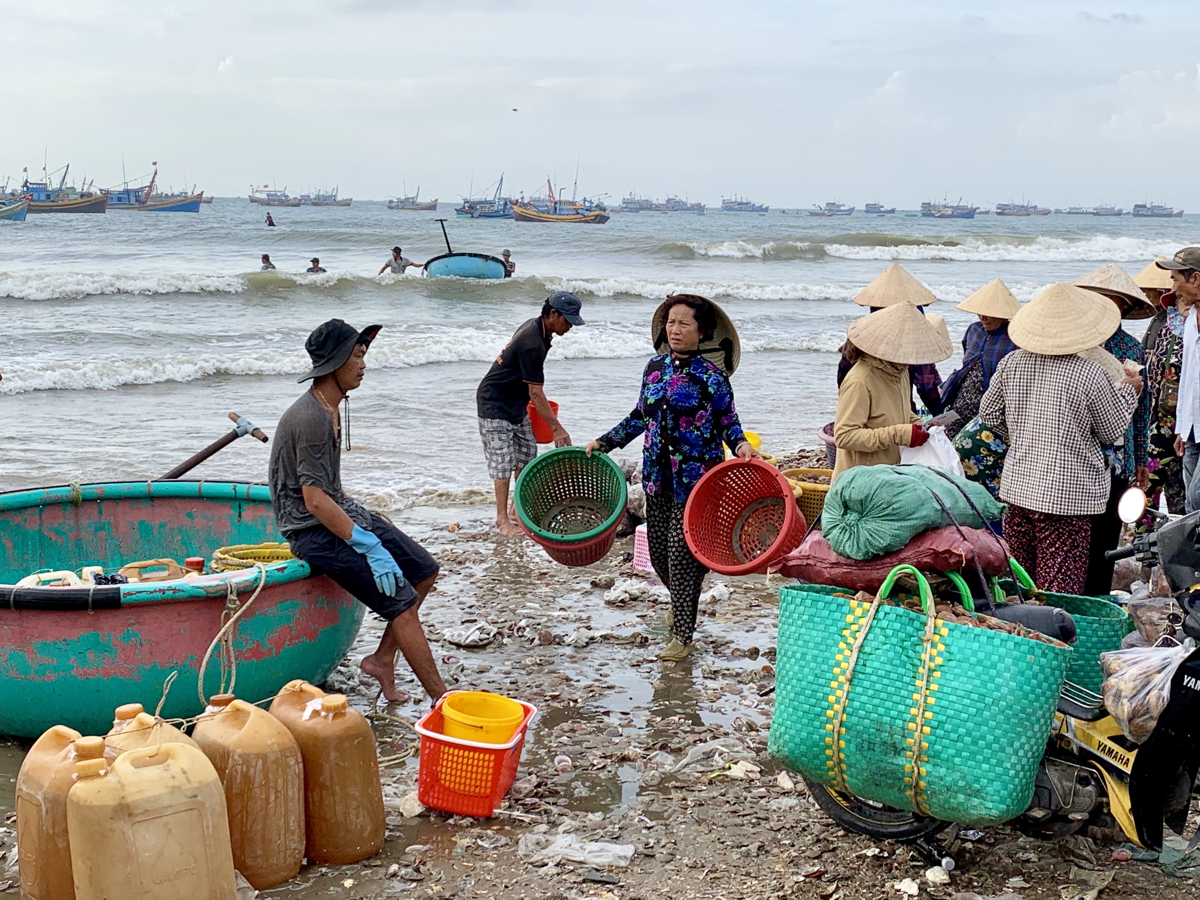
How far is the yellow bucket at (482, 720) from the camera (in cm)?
444.1
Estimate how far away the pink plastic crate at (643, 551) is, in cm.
753.9
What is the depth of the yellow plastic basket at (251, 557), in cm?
557.0
